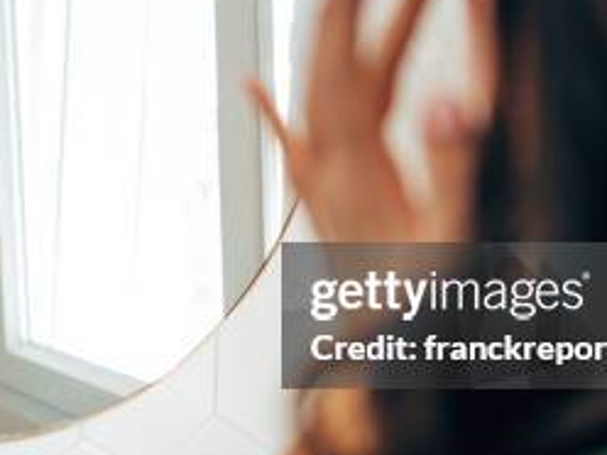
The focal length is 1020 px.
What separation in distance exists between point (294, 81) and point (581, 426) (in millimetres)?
373

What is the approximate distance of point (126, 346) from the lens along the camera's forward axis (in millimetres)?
863

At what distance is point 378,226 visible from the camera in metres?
1.01

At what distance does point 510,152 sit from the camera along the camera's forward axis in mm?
893

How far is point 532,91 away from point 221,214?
0.29 metres

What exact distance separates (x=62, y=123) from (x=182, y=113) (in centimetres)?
13

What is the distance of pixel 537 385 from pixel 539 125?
0.34 meters

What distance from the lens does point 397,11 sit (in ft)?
3.56

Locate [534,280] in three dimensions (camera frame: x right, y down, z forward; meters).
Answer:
(0.21, 0.05, 1.01)

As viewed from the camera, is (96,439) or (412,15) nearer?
(96,439)

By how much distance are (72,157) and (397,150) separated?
0.39 metres

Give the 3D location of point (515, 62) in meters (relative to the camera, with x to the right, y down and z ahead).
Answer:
(0.16, -0.13, 0.81)

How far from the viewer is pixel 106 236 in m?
0.85

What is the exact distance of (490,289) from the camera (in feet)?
3.49

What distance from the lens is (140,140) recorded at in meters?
0.86

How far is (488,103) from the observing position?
831 millimetres

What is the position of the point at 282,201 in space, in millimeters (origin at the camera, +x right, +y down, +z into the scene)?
(-20, -24, 958)

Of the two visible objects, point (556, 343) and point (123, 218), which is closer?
point (123, 218)

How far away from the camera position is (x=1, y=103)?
749 mm

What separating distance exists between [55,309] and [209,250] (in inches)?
6.5

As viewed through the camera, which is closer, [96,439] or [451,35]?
[96,439]
